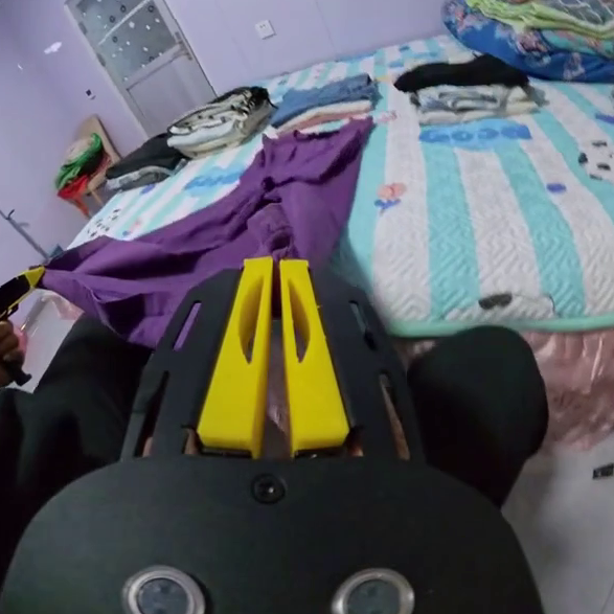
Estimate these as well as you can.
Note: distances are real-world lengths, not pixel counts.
The distance of pixel x=471, y=140 from pixel x=491, y=190 is about 7.3 inches.
Checking pixel x=219, y=32 against pixel x=471, y=140, the one with less depth is pixel x=471, y=140.
Given pixel x=35, y=149 and pixel x=169, y=21, the farther one from the lens is pixel x=35, y=149.
The segment joining pixel x=169, y=21 and pixel x=118, y=44 has a length of 21.8 inches.
Pixel x=491, y=190 is at a depth of 14.6 inches.
Pixel x=189, y=26 is at a depth of 47.0 inches.
From the lens, pixel x=118, y=44 is about 51.4 inches away.
